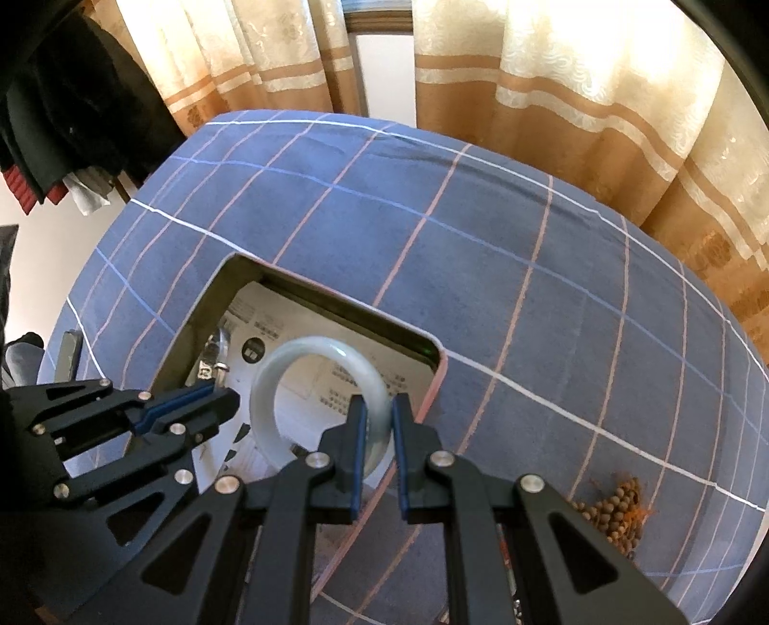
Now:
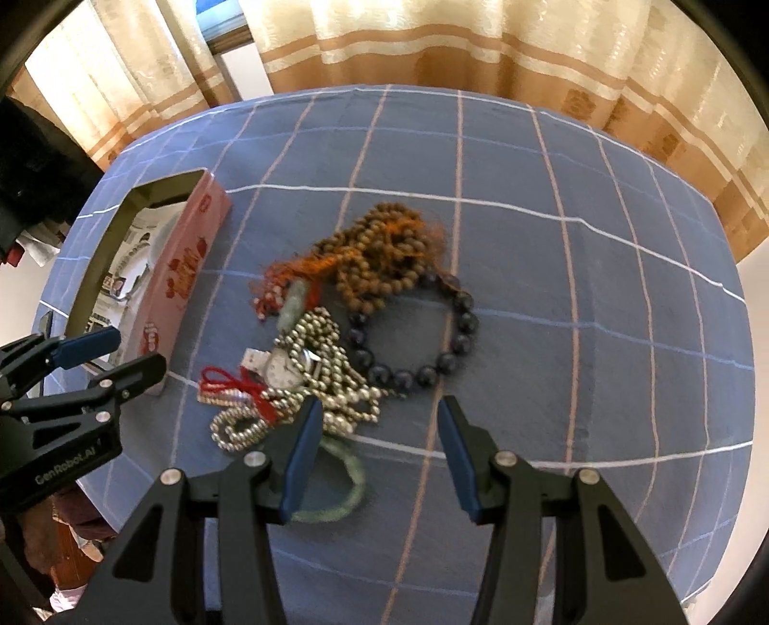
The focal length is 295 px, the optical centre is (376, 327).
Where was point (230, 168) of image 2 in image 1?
[426, 288]
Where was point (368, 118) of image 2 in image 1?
[615, 287]
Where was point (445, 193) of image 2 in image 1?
[658, 454]
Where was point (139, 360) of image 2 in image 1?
moved
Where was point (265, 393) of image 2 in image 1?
out of view
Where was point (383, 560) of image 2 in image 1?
out of view
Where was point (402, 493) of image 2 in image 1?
out of view
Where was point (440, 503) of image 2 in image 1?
out of view
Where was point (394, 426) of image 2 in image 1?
out of view
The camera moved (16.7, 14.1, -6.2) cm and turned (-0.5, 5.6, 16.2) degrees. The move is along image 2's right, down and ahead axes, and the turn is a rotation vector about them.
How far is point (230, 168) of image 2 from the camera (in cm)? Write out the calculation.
In image 1: (426, 288)
Lens distortion: too large to triangulate
Depth by eye ≈ 26.2 cm
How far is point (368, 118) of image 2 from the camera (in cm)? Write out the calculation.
In image 1: (615, 287)
Lens distortion: too large to triangulate
Depth by eye ≈ 25.8 cm
